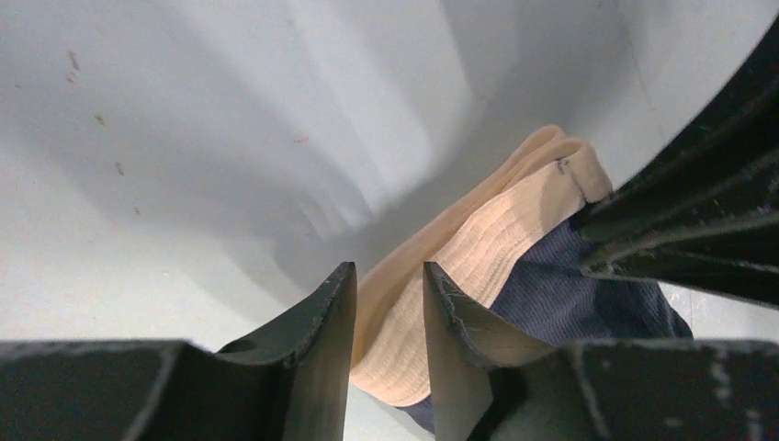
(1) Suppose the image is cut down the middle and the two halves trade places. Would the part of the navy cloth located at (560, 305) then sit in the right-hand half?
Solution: no
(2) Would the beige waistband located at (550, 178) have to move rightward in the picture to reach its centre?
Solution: no
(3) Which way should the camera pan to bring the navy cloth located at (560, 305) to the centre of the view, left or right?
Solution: right
